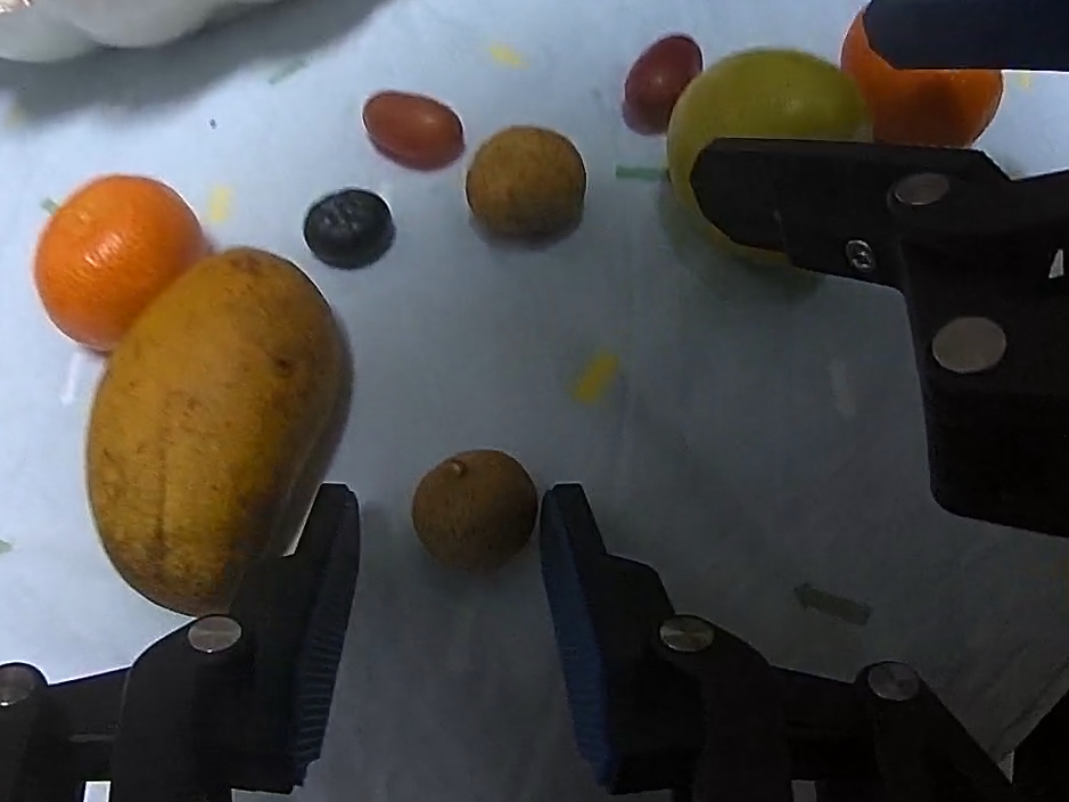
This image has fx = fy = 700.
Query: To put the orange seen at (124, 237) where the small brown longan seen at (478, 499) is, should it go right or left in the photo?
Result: right
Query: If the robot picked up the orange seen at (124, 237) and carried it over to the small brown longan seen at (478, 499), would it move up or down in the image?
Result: down
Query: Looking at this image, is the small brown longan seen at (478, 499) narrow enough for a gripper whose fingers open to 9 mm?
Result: no
